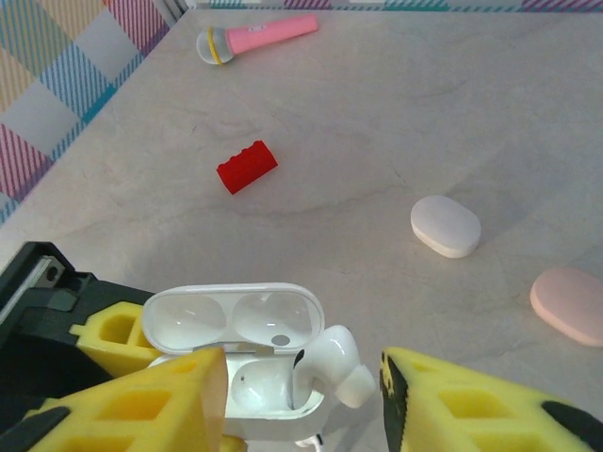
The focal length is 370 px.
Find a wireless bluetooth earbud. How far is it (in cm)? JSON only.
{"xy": [330, 362], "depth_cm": 10.2}
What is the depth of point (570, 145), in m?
0.330
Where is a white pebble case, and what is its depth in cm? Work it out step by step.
Location: (445, 226)
Edge pixels: (414, 205), (476, 246)
Apparent span = sqrt((476 - 414)^2 + (246 - 205)^2) = 74 px
Physical span: about 5.9 cm
Depth = focal length * physical span / apparent span = 370 * 5.9 / 74 = 29.5 cm
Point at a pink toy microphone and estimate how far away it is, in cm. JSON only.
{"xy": [254, 36], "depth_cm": 52.8}
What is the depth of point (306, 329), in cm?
11.5
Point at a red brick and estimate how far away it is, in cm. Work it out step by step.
Location: (247, 167)
Edge pixels: (222, 182), (270, 151)
Apparent span = sqrt((270 - 222)^2 + (182 - 151)^2) = 57 px
Physical span: about 6.3 cm
Depth = focal length * physical span / apparent span = 370 * 6.3 / 57 = 40.9 cm
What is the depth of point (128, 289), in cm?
13.9
